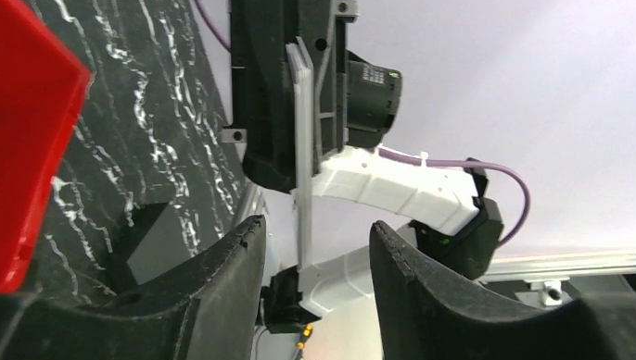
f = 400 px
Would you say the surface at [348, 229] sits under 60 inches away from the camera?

yep

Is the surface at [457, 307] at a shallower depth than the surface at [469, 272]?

yep

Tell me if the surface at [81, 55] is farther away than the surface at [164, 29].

nope

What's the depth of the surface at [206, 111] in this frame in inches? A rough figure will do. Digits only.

25

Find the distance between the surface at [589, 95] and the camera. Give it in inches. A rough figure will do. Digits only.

26

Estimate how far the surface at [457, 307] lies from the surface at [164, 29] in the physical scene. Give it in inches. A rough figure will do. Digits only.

22

